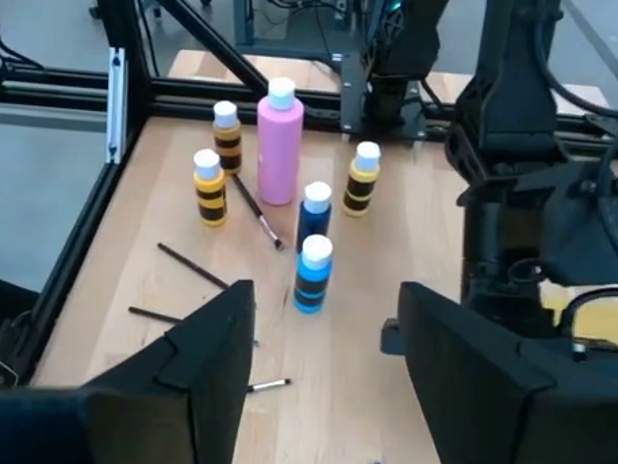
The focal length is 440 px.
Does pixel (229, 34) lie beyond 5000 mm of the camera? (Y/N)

N

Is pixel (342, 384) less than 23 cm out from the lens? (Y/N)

N

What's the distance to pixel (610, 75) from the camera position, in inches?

95.7 in

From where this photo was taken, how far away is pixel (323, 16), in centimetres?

224.7 cm

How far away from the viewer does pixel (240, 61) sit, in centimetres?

57.8 cm

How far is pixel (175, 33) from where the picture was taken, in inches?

92.6 in

